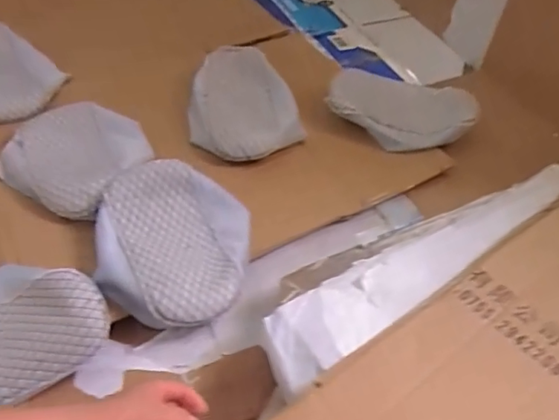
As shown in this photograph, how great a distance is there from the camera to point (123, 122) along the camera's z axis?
3.599 feet

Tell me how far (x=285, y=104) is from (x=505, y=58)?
0.60 m

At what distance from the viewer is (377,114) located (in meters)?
1.08

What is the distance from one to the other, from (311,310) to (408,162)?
0.47 m

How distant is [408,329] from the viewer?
2.180ft

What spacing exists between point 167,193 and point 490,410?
589 millimetres

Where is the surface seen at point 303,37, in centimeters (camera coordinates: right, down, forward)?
(6.4, -44.1, 140.1)

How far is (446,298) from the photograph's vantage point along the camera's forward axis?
69.5 cm

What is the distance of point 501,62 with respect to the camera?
1.30 m

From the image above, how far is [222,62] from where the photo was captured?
3.795ft

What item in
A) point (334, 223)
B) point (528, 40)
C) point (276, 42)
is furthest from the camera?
point (276, 42)

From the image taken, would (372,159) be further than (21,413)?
Yes

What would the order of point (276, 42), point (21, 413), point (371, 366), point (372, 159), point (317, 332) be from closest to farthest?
point (21, 413) < point (371, 366) < point (317, 332) < point (372, 159) < point (276, 42)

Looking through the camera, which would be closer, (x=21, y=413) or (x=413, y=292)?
(x=21, y=413)

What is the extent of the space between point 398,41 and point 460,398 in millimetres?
1077

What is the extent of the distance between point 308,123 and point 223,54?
10.17 inches

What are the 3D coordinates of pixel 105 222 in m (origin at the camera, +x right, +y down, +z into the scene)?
(-0.270, 0.020, 0.851)

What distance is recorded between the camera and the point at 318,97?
1.08 metres

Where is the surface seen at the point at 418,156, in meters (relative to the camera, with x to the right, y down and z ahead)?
(0.280, -0.108, 1.067)

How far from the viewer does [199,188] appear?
0.92 m

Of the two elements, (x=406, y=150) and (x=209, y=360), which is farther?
(x=406, y=150)

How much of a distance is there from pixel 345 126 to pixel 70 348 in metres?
0.66

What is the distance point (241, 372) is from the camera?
2.473 feet
